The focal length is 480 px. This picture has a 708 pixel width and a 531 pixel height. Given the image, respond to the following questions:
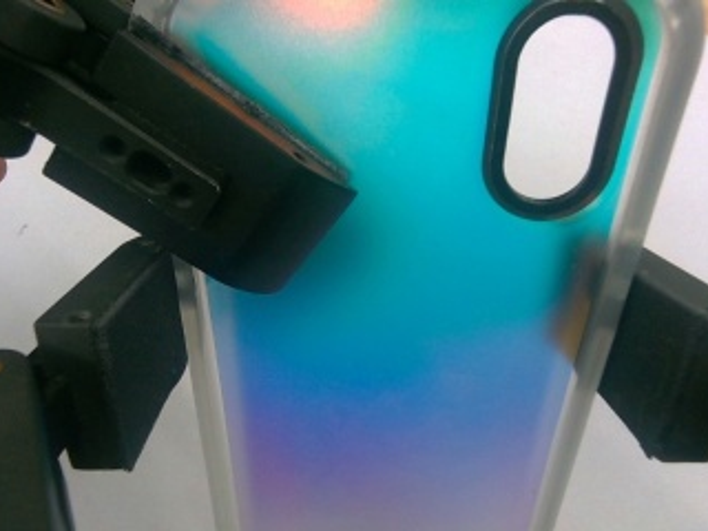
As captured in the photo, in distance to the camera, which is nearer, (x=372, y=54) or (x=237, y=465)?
(x=372, y=54)

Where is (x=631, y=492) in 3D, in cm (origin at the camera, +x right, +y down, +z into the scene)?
(9.3, 7.6, 16.3)

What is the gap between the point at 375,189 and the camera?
7.1 cm

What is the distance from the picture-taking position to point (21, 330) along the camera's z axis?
0.234 meters

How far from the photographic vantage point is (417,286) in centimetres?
7.9

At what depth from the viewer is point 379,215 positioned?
0.073 meters

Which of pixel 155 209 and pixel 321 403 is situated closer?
pixel 155 209

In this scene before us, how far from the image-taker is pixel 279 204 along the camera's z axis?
0.230 feet

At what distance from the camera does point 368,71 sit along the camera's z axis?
66 millimetres

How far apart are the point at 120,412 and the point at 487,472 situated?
0.232 feet

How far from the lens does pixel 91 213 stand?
28.0 cm

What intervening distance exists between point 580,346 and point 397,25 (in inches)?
2.36

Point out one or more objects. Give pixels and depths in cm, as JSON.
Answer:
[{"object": "case", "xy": [401, 275], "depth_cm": 7.8}]

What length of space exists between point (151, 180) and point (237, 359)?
36mm

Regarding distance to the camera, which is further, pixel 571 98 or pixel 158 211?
pixel 571 98

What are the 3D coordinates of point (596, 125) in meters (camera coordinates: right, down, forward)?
(0.137, -0.079, 0.275)

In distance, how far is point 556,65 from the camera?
313mm
